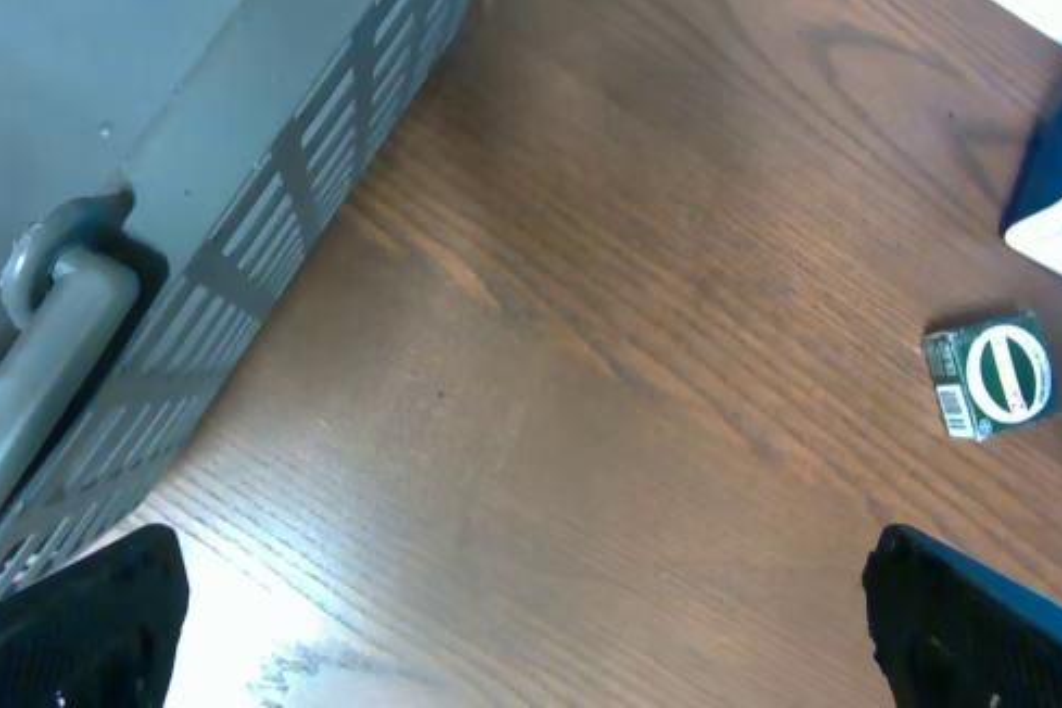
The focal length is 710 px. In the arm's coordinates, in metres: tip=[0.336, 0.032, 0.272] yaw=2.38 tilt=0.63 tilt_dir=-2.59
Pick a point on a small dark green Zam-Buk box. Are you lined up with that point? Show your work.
Small dark green Zam-Buk box: at (989, 357)
Spot straight below the gripper: (414, 461)
Gap right in the image ≈ 0.326 m
Gap up in the image ≈ 0.062 m
Image right, in the arm's axes = (cos(yaw), sin(yaw)) = (cos(2.38), sin(2.38)) = (-0.724, 0.690)
Image up, in the arm's axes = (-sin(yaw), cos(yaw)) = (-0.690, -0.724)
Move = gap right * image right + gap up * image up = 0.326 * (-0.724, 0.690) + 0.062 * (-0.690, -0.724) = (-0.279, 0.180) m
Target = tip + move = (0.336, 0.032) + (-0.279, 0.180) = (0.057, 0.212) m
Distance to move = sqrt((-0.279)^2 + 0.180^2) = 0.332 m
Lined up (within 0.02 m)? 0.332 >= 0.02, so no
